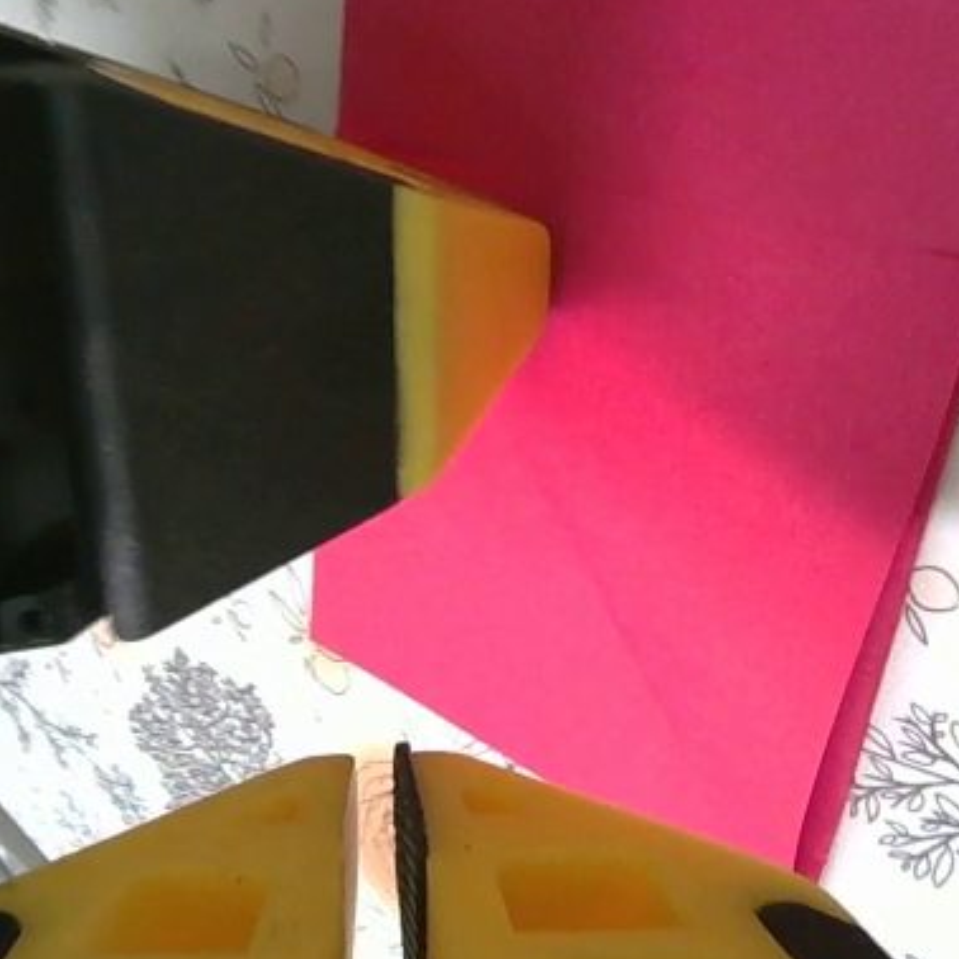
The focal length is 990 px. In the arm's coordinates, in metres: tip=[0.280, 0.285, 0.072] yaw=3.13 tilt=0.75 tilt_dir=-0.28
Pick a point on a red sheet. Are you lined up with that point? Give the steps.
Red sheet: pixel (749, 52)
Going straight down, the gripper lands at: (669, 588)
Error right in the image ≈ 0.007 m
Error up in the image ≈ 0.070 m
Image right, in the arm's axes = (cos(yaw), sin(yaw)) = (cos(3.13), sin(3.13)) = (-1.000, 0.012)
Image up, in the arm's axes = (-sin(yaw), cos(yaw)) = (-0.012, -1.000)
Move = error right * image right + error up * image up = 0.007 * (-1.000, 0.012) + 0.070 * (-0.012, -1.000) = (-0.008, -0.070) m
New position = tip + move = (0.280, 0.285) + (-0.008, -0.070) = (0.272, 0.215) m
Distance to move = sqrt((-0.008)^2 + (-0.070)^2) = 0.070 m
Lined up (within 0.02 m)? 0.070 >= 0.02, so no
